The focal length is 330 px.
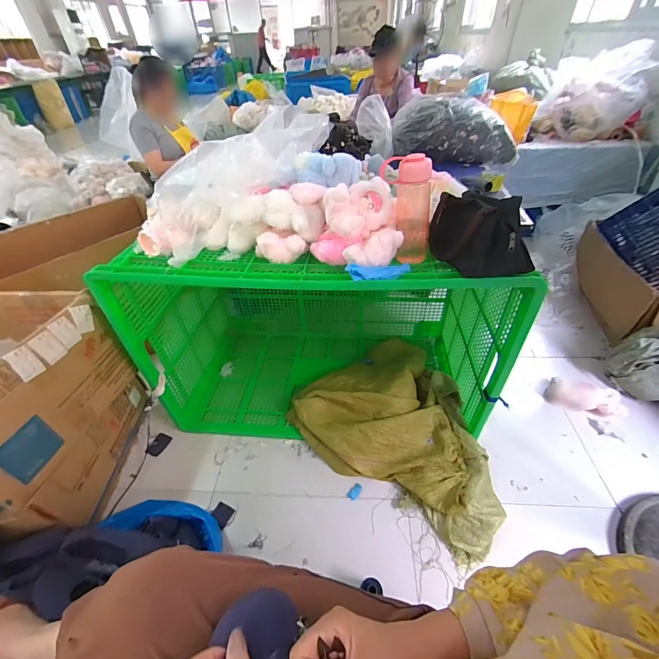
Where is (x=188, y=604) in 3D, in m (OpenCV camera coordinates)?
(-0.153, 0.298, 0.350)

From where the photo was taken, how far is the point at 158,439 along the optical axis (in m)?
1.21

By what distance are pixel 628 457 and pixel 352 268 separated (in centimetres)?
117.5

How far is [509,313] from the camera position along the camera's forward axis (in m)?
0.83

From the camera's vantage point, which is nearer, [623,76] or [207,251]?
[207,251]

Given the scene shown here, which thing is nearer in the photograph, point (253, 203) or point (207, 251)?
point (253, 203)

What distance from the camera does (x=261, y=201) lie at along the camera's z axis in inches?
30.55

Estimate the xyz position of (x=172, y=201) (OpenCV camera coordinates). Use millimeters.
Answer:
(-357, -291, 753)

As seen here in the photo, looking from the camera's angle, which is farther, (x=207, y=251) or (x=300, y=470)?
(x=300, y=470)

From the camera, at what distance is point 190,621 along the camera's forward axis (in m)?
0.34

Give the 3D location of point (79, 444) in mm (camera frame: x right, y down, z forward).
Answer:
(-676, 311, 880)

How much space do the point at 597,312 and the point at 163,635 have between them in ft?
6.56

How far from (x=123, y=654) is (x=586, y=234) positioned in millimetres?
2274

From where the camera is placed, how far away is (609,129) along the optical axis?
2.07 metres

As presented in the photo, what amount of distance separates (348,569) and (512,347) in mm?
729

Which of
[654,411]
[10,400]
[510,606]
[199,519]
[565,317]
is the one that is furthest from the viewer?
[565,317]

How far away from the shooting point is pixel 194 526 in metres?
0.89

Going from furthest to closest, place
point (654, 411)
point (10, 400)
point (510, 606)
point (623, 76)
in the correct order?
point (623, 76) > point (654, 411) > point (10, 400) > point (510, 606)

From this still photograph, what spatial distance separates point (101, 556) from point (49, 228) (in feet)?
4.33

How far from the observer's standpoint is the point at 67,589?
73.1cm

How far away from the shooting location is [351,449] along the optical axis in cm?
103.0

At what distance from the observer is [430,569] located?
861mm

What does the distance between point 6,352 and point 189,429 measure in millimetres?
605
